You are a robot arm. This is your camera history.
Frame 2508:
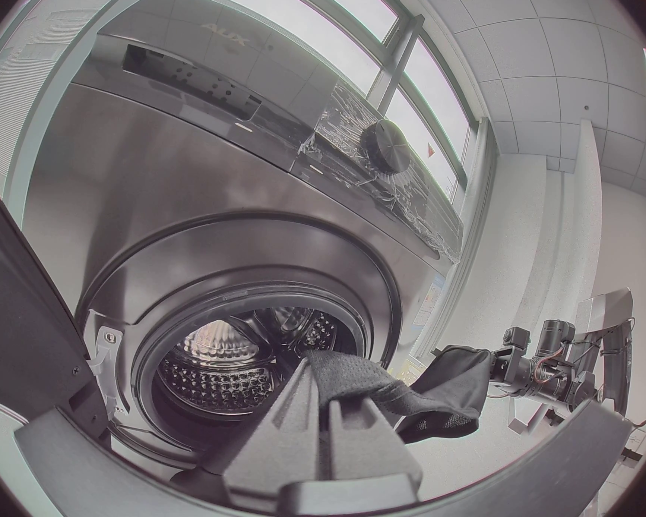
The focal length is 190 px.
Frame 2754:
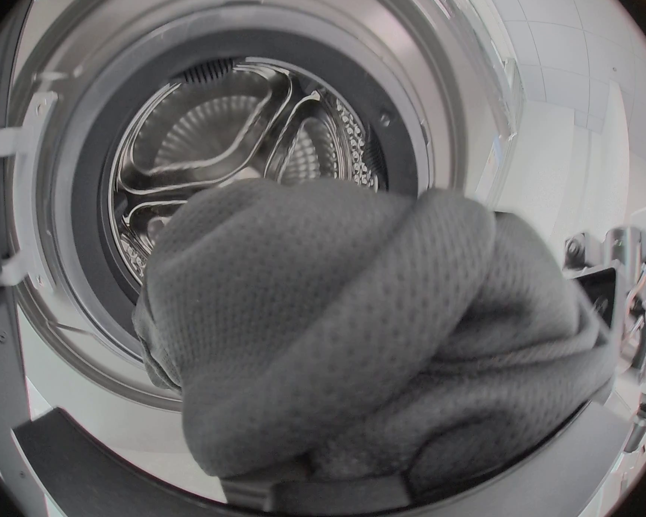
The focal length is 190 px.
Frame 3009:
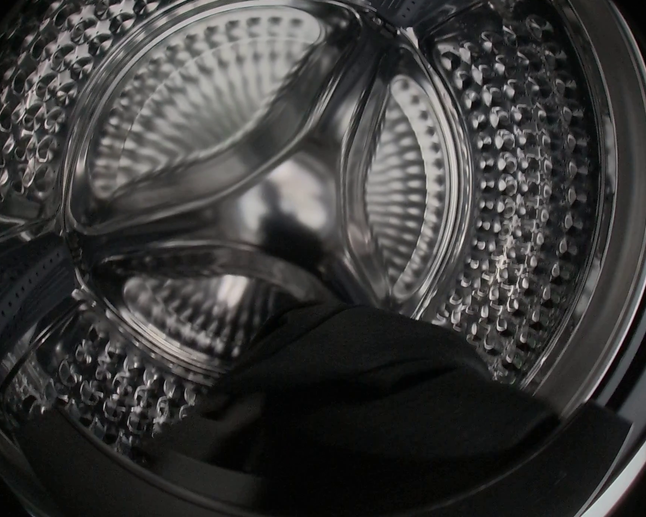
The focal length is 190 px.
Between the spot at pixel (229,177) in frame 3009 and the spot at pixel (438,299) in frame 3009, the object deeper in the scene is the spot at pixel (438,299) in frame 3009.
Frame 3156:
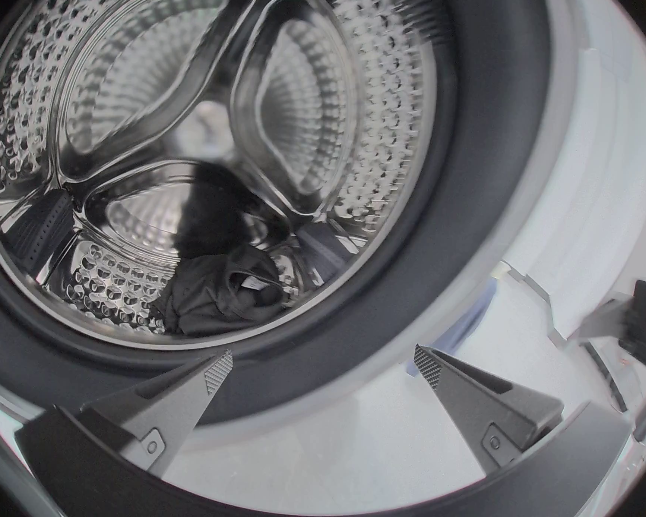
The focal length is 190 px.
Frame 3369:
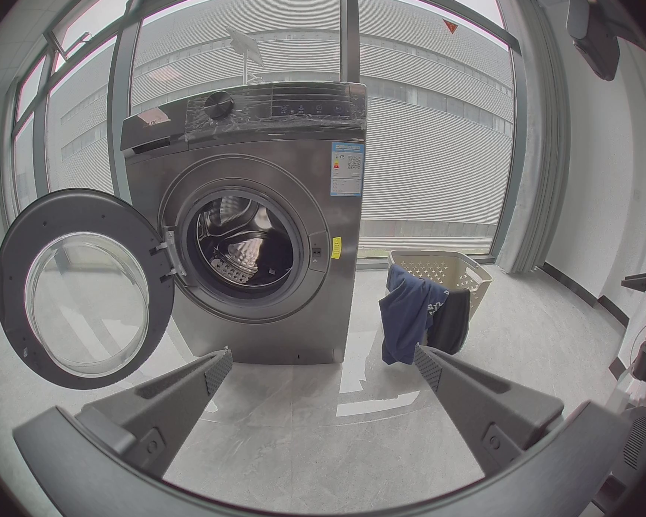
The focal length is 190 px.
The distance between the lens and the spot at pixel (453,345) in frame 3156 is 37.0 centimeters.
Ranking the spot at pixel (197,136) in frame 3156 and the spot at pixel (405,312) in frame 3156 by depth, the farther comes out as the spot at pixel (197,136) in frame 3156.
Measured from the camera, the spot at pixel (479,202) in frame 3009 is 21.4 centimeters away.
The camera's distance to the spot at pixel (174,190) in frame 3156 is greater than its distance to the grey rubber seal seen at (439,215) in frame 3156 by 12.4 centimeters.
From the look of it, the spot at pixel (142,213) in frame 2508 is 10.1 centimeters from the camera.
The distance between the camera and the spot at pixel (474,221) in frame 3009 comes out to 22.4 centimeters.
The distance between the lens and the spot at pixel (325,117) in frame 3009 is 13.5 centimeters.
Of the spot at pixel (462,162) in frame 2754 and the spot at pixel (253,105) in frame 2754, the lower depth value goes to the spot at pixel (462,162) in frame 2754.
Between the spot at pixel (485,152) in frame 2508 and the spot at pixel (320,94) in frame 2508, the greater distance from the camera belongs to the spot at pixel (485,152) in frame 2508.
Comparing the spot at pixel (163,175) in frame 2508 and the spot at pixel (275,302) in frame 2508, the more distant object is the spot at pixel (275,302) in frame 2508.
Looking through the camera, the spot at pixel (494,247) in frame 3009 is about 20.0 centimeters away.
